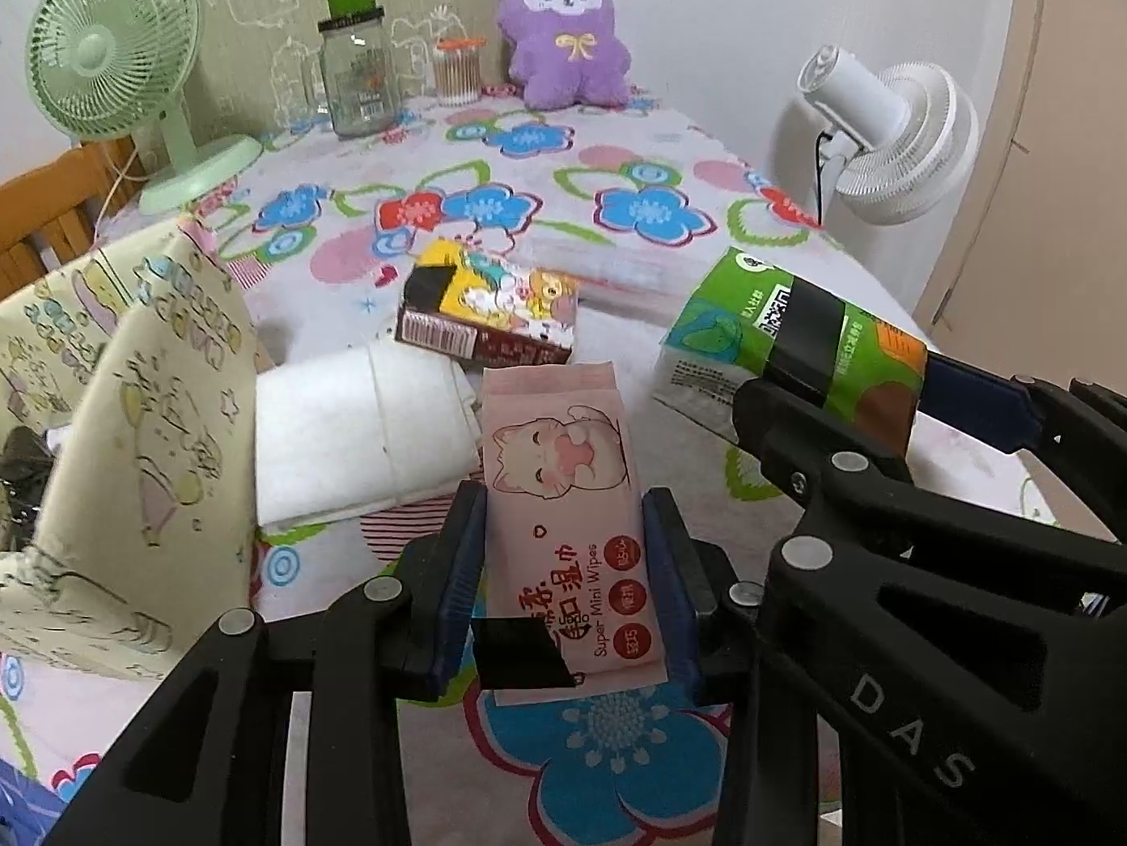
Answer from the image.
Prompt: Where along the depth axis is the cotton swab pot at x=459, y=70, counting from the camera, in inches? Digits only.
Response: 19.4

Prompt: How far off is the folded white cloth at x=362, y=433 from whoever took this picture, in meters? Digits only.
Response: 0.174

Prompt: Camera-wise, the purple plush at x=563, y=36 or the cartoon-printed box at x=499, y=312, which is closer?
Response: cartoon-printed box

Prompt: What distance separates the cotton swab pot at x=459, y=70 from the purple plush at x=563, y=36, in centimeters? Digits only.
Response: 12.8

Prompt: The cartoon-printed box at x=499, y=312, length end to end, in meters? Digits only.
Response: 0.073

